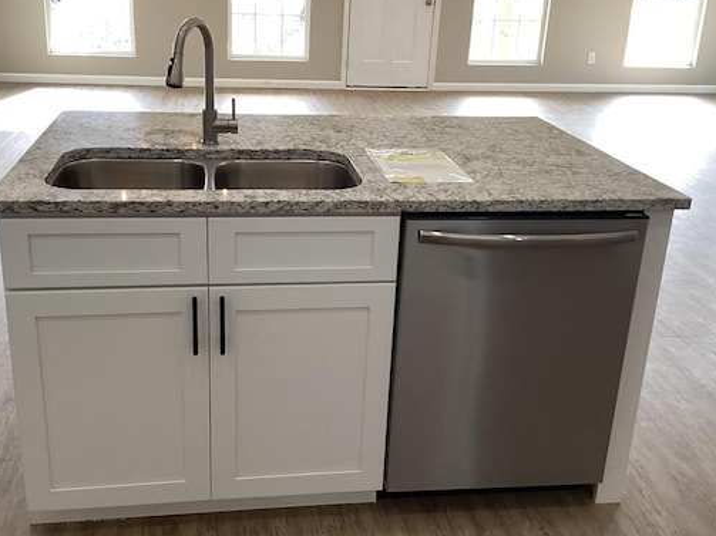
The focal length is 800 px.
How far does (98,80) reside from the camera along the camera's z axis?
784cm

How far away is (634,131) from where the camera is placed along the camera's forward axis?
687 centimetres

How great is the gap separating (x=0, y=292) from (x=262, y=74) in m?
5.25

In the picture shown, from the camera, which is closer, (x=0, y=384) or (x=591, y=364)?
(x=591, y=364)

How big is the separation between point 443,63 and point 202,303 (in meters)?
7.02

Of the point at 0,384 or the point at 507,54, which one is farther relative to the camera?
the point at 507,54

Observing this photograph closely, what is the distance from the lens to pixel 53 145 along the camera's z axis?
2.07 metres

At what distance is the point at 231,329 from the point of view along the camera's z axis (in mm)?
1835

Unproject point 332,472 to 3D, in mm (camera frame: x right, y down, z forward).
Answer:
(-66, 520, 2048)

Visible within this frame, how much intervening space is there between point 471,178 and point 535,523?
92 cm

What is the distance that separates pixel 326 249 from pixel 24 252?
0.65 meters

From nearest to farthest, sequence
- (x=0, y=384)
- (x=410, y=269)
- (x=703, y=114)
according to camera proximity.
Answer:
(x=410, y=269)
(x=0, y=384)
(x=703, y=114)

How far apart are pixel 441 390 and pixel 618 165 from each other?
77 cm

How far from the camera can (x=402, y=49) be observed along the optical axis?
821 cm

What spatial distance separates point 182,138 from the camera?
222cm

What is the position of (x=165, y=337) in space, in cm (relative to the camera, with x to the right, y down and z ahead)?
(-44, 16, 182)

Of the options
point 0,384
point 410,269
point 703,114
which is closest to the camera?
point 410,269

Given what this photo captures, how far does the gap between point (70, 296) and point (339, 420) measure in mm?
709

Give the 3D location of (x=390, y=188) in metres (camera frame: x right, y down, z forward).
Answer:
(0.08, -0.18, 1.85)

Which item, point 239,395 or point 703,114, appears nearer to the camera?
point 239,395

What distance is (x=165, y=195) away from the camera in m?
1.71

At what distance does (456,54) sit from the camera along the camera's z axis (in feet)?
27.4

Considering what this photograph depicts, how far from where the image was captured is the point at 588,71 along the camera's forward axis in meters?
8.72
